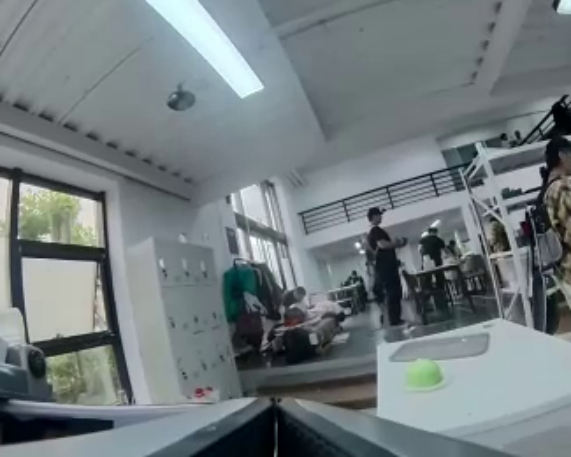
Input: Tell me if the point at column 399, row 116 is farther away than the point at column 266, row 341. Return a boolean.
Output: false
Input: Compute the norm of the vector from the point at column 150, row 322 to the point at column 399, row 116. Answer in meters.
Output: 3.28 metres
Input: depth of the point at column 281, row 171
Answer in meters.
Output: 3.20 metres
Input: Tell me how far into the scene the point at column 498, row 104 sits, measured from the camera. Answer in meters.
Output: 2.52 metres
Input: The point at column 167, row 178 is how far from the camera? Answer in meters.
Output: 3.07 metres
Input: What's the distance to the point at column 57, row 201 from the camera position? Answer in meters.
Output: 2.12 metres
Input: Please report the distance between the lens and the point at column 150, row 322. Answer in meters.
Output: 2.02 metres
